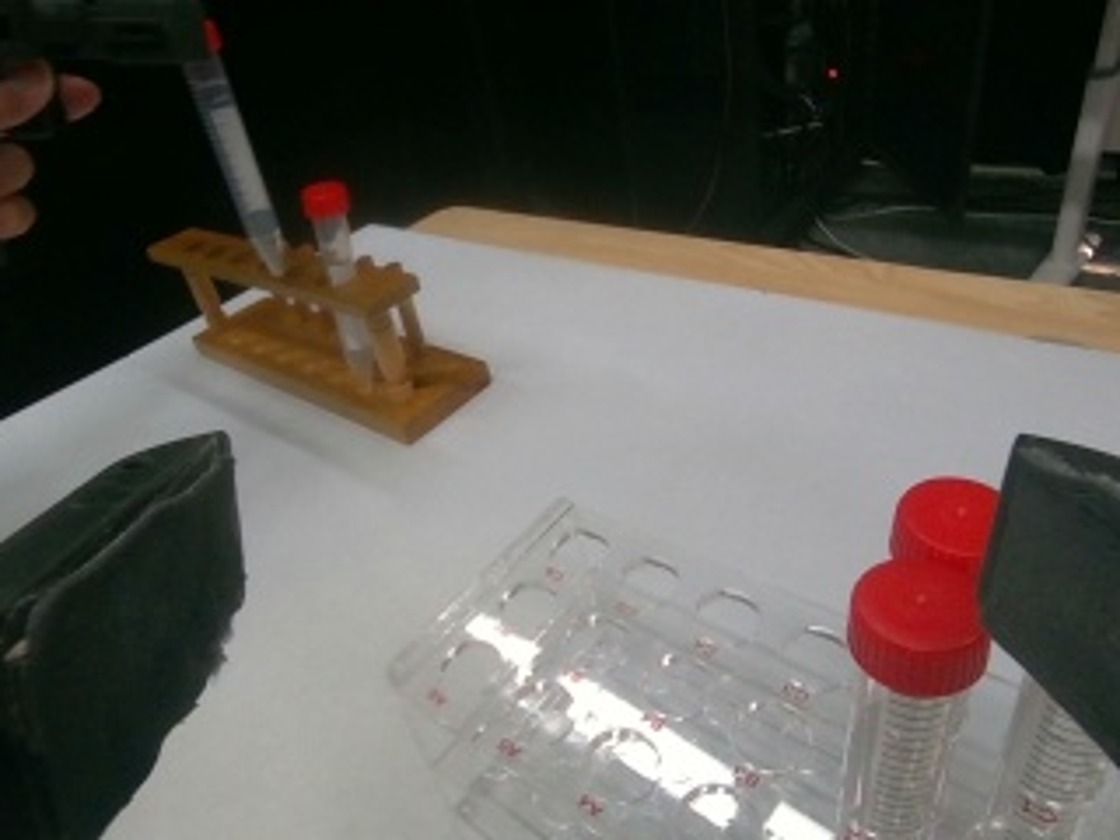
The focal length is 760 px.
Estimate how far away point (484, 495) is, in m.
0.364
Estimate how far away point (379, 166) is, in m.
1.492
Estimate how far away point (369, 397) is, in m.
0.432
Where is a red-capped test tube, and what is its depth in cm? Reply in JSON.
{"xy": [323, 197], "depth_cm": 36.4}
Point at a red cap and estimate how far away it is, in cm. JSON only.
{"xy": [915, 631], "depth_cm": 11.7}
